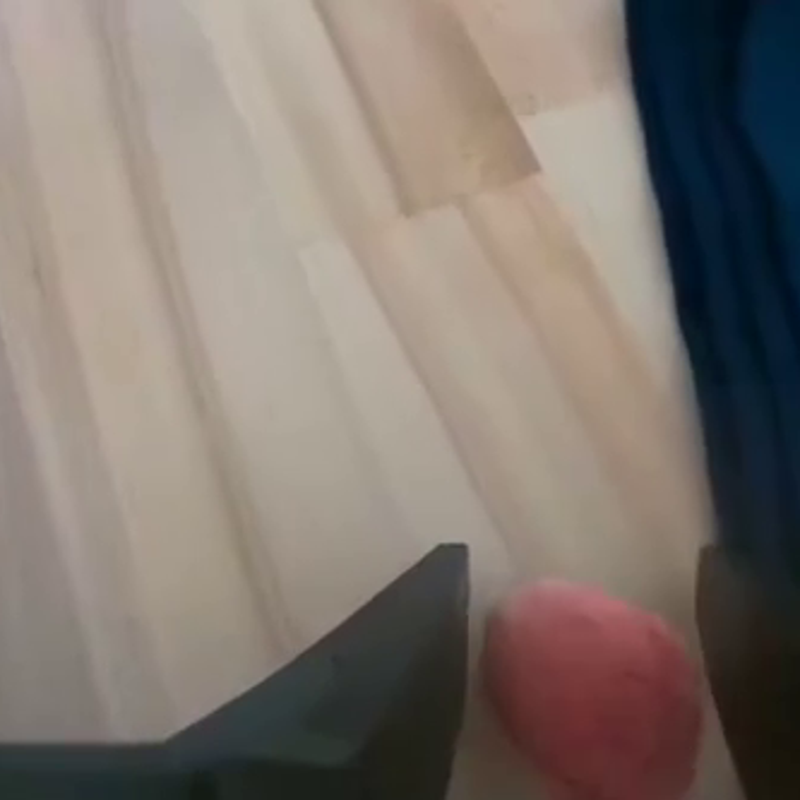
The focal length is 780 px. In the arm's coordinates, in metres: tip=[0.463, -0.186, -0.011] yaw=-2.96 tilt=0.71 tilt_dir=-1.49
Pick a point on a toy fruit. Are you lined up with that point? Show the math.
Toy fruit: pixel (592, 702)
Spot straight below the gripper: (595, 569)
Gap right in the image ≈ -0.004 m
Gap up in the image ≈ -0.018 m
Image right, in the arm's axes = (cos(yaw), sin(yaw)) = (cos(-2.96), sin(-2.96)) = (-0.984, -0.181)
Image up, in the arm's axes = (-sin(yaw), cos(yaw)) = (0.181, -0.984)
Move = gap right * image right + gap up * image up = -0.004 * (-0.984, -0.181) + (-0.018) * (0.181, -0.984) = (0.001, 0.018) m
Target = tip + move = (0.463, -0.186) + (0.001, 0.018) = (0.464, -0.168) m
Length of the move = sqrt(0.001^2 + 0.018^2) = 0.018 m
Lined up (within 0.02 m)? 0.018 < 0.02, so yes
